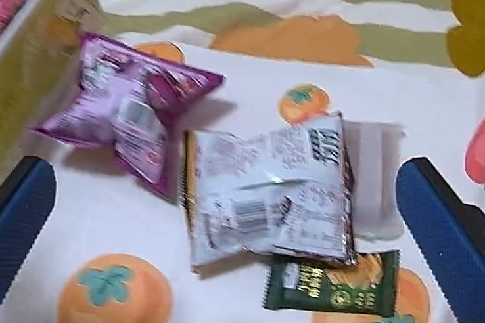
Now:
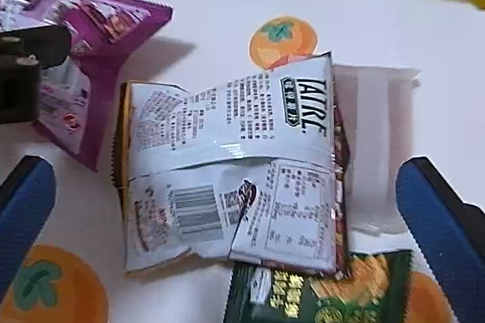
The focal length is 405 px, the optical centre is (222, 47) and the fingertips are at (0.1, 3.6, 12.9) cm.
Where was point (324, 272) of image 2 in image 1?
[339, 260]
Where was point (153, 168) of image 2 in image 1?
[221, 189]
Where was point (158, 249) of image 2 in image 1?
[221, 246]
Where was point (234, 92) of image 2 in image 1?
[276, 138]
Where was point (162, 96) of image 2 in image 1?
[222, 140]
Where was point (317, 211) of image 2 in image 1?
[334, 217]
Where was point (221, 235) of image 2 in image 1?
[268, 234]
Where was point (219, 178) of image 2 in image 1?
[268, 194]
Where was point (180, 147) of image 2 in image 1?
[240, 174]
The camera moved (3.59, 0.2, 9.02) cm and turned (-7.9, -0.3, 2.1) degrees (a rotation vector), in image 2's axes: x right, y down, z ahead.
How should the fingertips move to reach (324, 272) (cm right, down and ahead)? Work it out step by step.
In image 1: (339, 260)
Lens distortion: too large to triangulate
Estimated depth ~ 16.0 cm
Right of the camera ~ 4.7 cm
Down from the camera ~ 10.3 cm
Offset = (right, down, depth) - fingertips = (4.7, 10.3, 16.0) - (0.1, 3.6, 12.9) = (4.6, 6.7, 3.1) cm
Between the fingers? no
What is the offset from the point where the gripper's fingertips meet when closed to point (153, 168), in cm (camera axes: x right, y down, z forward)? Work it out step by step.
In image 1: (221, 189)
Lens distortion: small
Corrected for the turn = (221, 189) rotated by (7.9, 0.3, -2.1) degrees = (227, 129)
Shift in x = 227 - 153 = 74 px
Pixels from centre = 227 - 222 = 5 px
Depth = (focal length * move right - pixels from centre * move ahead) / shift = (405 * 3.59 - 5 * 9.02) / 74 = (1453.95 - 45.1) / 74 = 1408.85 / 74 = 19.0 cm
Right of the camera ~ -3.4 cm
Down from the camera ~ 5.9 cm
Offset = (right, down, depth) - fingertips = (-3.4, 5.9, 19.0) - (0.1, 3.6, 12.9) = (-3.5, 2.3, 6.1) cm
Between the fingers? no
